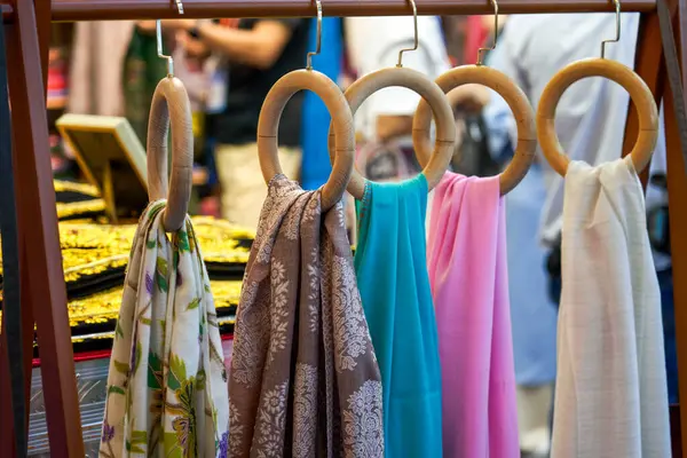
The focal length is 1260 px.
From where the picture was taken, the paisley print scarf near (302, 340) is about 1.046 m away.
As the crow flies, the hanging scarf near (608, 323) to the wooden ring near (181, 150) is 0.424 m.
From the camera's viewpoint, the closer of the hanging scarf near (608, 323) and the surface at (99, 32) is the hanging scarf near (608, 323).
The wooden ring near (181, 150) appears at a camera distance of 1.039 m.
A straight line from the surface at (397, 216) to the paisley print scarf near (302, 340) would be 0.137 m long.
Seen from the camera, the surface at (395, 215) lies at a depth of 1.083 m.
